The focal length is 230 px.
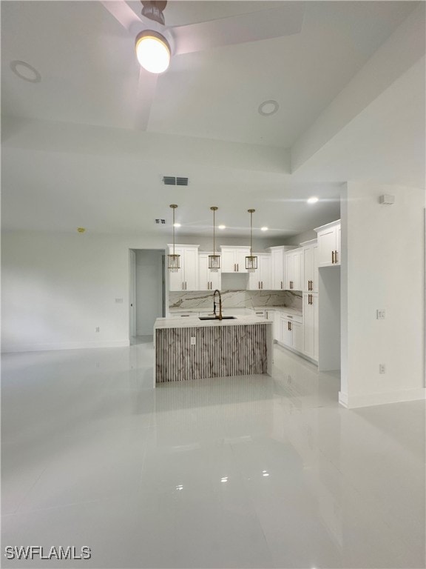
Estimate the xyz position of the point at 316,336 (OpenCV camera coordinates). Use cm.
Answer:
(197, 100, 436)

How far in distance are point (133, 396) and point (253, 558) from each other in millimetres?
2330

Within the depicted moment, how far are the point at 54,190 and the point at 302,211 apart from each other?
392 cm

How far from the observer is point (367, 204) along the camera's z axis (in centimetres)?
296

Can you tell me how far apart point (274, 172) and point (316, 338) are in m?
3.19

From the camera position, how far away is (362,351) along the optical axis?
2951mm

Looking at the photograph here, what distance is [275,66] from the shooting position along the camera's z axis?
1565mm

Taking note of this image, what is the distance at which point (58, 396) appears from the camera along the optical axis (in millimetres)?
3189

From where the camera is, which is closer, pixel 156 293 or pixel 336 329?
pixel 336 329

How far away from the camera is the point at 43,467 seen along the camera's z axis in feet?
6.37

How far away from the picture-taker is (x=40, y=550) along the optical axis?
1.35 meters

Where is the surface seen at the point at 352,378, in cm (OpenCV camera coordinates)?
(179, 121, 293)

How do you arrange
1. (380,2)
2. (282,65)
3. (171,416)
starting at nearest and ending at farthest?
(380,2), (282,65), (171,416)

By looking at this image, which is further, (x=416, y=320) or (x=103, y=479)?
(x=416, y=320)

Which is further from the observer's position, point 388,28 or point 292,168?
point 292,168

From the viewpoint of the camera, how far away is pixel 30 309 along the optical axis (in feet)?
18.3

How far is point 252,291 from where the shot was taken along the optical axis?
6.58 metres

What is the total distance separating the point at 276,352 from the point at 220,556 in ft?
14.0

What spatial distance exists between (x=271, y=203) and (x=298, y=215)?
3.29 feet

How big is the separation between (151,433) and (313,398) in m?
2.17

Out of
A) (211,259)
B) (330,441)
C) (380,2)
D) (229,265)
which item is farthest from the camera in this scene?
(229,265)

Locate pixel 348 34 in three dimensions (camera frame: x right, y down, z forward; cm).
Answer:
(81, -149, 136)

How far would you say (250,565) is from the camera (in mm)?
1261
